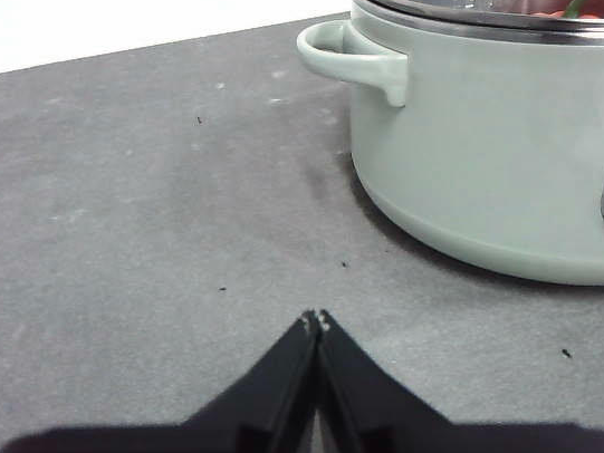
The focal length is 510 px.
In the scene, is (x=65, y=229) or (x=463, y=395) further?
(x=65, y=229)

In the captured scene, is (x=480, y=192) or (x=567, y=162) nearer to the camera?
(x=567, y=162)

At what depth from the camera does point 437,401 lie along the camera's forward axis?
0.22 m

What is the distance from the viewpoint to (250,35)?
69.3cm

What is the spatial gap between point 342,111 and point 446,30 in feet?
0.88

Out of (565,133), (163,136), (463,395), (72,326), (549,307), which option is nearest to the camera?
(565,133)

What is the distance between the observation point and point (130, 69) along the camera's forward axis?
2.091 feet

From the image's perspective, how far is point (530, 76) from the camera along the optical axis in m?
0.19

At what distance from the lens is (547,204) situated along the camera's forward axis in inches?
8.60

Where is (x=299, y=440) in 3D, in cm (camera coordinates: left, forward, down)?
(0.0, 10.7, 4.5)

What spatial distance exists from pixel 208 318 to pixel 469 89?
0.581 feet

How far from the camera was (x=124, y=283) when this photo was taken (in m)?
0.31

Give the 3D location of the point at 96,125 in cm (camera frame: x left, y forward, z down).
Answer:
(20.4, 51.0, -10.0)

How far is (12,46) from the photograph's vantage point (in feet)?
2.21

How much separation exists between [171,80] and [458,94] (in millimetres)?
445

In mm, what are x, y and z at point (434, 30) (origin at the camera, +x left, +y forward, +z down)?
(-55, 210, -82)

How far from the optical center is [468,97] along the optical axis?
0.699 feet

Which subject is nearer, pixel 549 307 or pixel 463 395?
pixel 463 395

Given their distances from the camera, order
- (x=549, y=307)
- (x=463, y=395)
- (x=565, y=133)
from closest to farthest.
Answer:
(x=565, y=133), (x=463, y=395), (x=549, y=307)

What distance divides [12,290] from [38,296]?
0.02 m

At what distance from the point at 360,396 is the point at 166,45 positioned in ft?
2.29

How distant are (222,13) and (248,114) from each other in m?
0.30

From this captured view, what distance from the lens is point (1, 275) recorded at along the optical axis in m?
0.33
